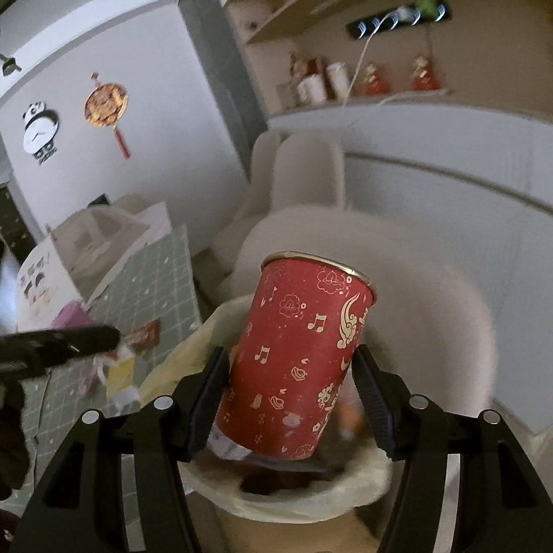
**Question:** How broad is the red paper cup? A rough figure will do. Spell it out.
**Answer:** Five centimetres

